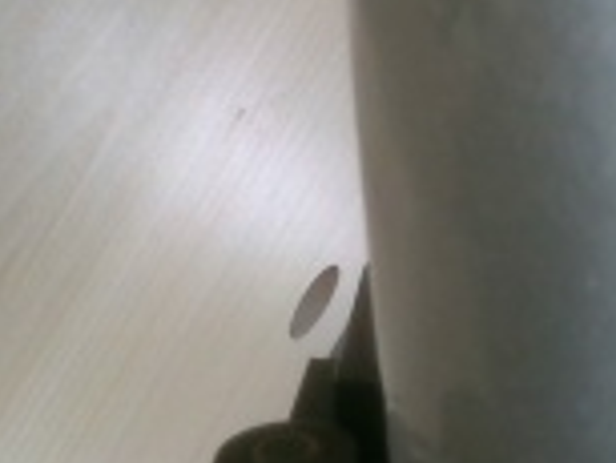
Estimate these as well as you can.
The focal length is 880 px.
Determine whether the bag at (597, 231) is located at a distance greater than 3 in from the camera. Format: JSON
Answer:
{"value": false}
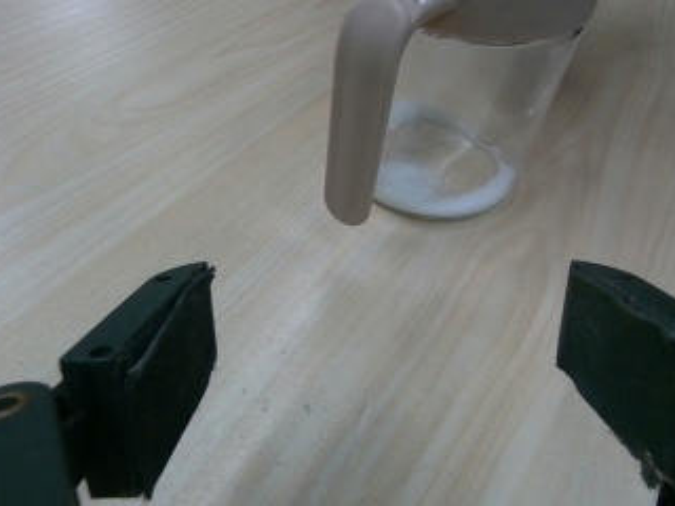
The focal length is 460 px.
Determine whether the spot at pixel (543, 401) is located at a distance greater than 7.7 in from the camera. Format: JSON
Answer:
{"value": false}
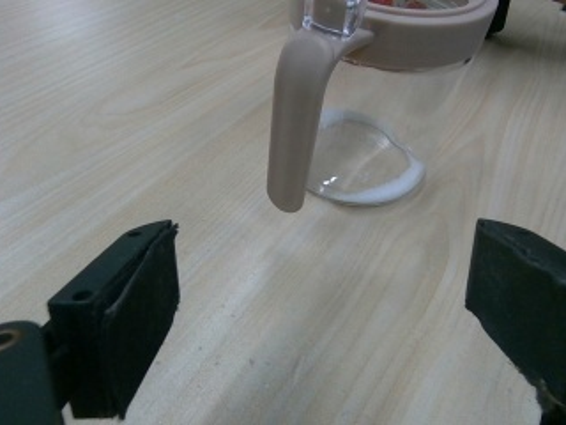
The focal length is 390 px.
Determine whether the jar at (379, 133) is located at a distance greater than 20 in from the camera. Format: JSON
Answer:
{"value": false}
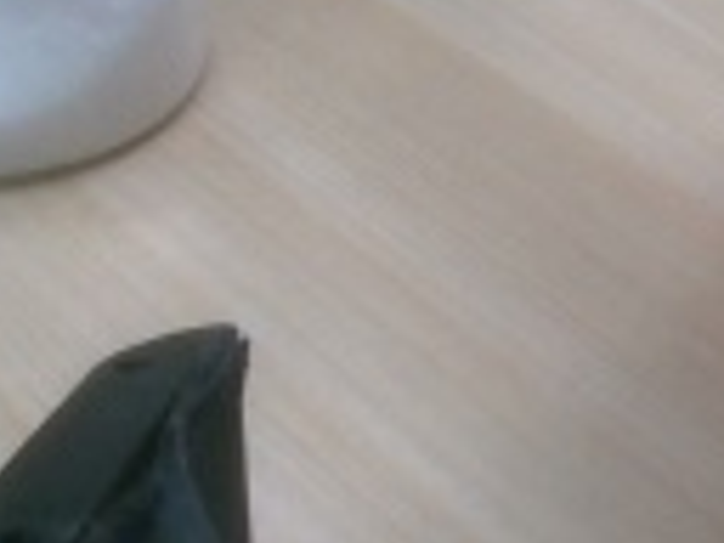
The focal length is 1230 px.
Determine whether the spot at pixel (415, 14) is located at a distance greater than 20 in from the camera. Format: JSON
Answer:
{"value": false}
